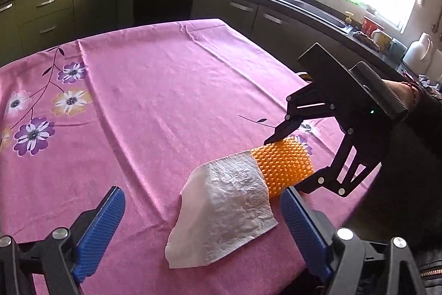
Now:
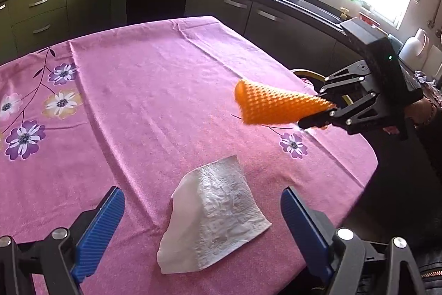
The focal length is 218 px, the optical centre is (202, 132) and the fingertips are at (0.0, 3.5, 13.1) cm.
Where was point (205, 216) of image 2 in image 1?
[213, 210]
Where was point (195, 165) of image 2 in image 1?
[203, 162]
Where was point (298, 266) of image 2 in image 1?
[301, 264]
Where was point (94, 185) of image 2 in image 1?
[103, 181]
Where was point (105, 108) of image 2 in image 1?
[114, 107]
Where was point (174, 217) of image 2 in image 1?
[182, 213]
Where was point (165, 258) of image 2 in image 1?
[172, 253]
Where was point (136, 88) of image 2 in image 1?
[144, 88]
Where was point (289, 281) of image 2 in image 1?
[294, 277]
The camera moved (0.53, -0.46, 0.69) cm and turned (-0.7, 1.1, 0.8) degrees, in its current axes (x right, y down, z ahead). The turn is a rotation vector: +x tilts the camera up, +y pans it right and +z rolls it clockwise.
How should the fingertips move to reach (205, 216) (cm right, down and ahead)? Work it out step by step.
Same point in image 1: (213, 210)
Lens distortion: small
Without the rotation = (213, 210) rotated by (0.7, -1.1, -0.8) degrees = (210, 207)
Shift in y = 207 - 216 = -9 px, too small to triangulate
Depth by eye ≈ 17.4 cm
Right of the camera ≈ 0.3 cm
Down from the camera ≈ 7.1 cm
From the fingertips = (right, down, depth) - fingertips = (0.3, 7.1, 17.4) - (0.0, 3.5, 13.1) = (0.3, 3.6, 4.3) cm
Between the fingers? no
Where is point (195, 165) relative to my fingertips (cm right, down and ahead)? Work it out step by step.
Same point in image 1: (203, 162)
Lens distortion: small
Without the rotation = (203, 162) rotated by (0.7, -1.1, -0.8) degrees = (199, 159)
Shift in y = 159 - 165 = -6 px, too small to triangulate
Depth by eye ≈ 25.4 cm
Right of the camera = (x - centre x) × depth / focal length = (195 - 202) × 25.4 / 218 = -0.8 cm
Down from the camera = (y - centre y) × depth / focal length = (165 - 132) × 25.4 / 218 = 3.8 cm
From the fingertips = (right, down, depth) - fingertips = (-0.8, 3.8, 25.4) - (0.0, 3.5, 13.1) = (-0.8, 0.3, 12.3) cm
Between the fingers? no
